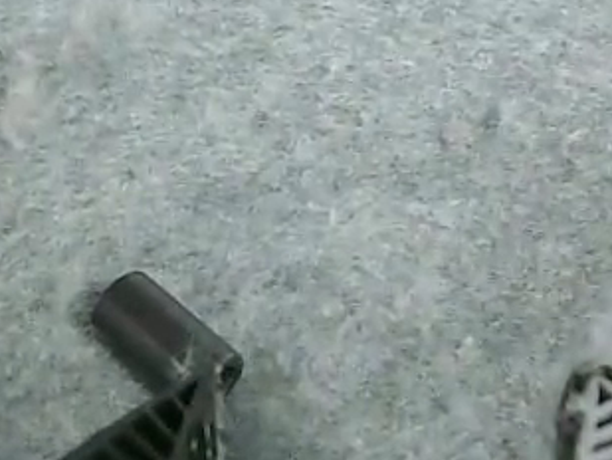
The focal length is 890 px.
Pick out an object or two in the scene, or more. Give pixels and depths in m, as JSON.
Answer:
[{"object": "loose black sleeve", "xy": [159, 332], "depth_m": 0.201}]

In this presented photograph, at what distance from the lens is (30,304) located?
21.9 centimetres

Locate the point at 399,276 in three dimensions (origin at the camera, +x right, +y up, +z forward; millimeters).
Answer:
(24, -12, 230)

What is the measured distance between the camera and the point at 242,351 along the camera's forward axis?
0.698 feet

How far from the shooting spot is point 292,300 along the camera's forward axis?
22.3 cm

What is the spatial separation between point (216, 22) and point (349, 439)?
15.5 centimetres

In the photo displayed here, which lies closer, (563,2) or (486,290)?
(486,290)

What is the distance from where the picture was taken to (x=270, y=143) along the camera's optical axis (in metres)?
0.259

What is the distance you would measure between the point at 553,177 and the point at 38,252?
143 millimetres

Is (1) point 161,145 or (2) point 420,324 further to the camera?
(1) point 161,145

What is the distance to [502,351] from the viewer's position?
0.709ft

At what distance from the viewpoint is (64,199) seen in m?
0.242

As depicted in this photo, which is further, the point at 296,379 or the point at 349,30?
the point at 349,30

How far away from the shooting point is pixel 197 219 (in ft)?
0.786

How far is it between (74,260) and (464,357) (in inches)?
3.99

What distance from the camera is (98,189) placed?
245 mm

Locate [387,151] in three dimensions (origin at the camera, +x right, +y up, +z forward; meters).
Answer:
(0.023, 0.023, 0.259)

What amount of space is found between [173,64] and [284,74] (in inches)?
1.38
